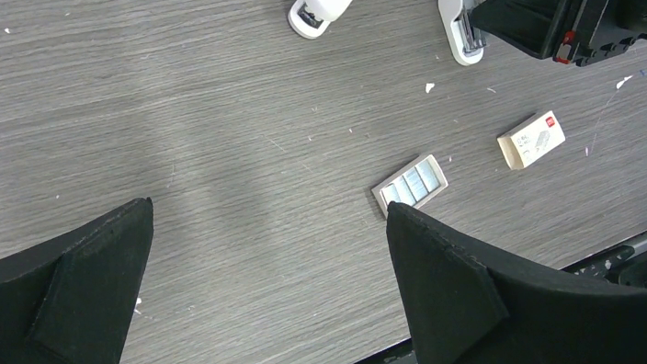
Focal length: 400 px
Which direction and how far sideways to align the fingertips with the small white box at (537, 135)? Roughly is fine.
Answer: Right 9 inches.
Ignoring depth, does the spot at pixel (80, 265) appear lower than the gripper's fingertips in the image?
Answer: Yes.
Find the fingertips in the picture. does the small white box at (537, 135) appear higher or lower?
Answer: Higher.
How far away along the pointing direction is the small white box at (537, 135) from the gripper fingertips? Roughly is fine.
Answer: 6 inches.
